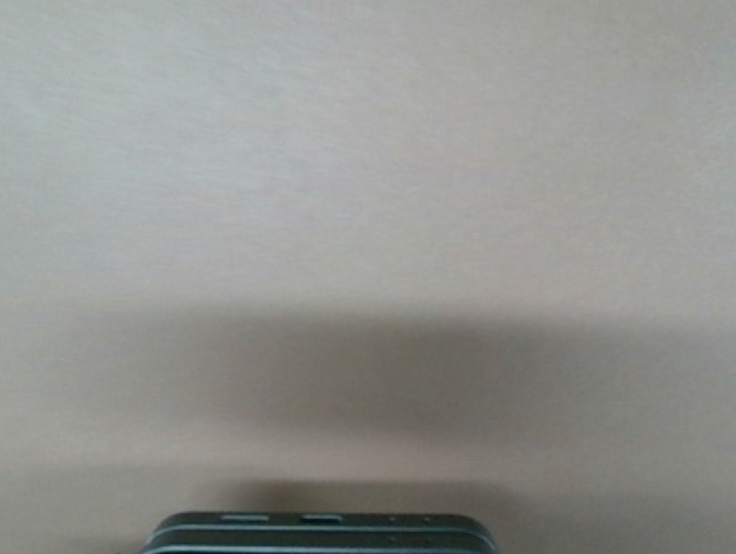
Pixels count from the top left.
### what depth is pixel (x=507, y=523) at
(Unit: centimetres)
About 19 cm

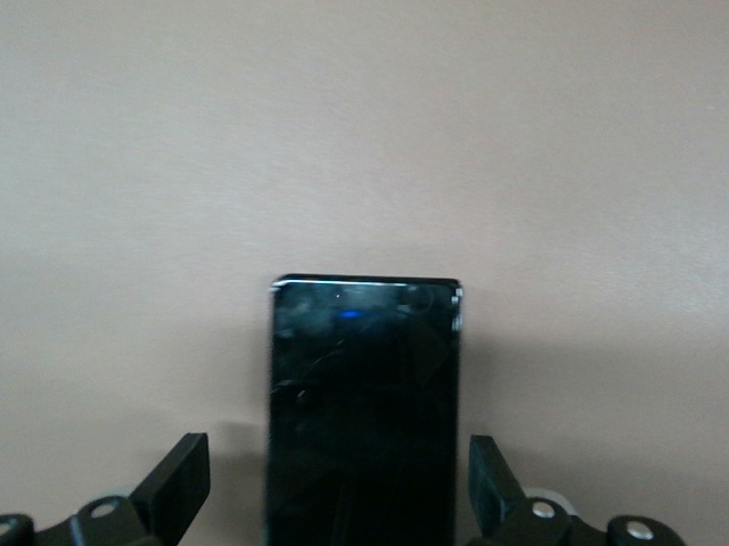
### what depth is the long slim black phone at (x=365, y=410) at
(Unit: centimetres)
About 16 cm

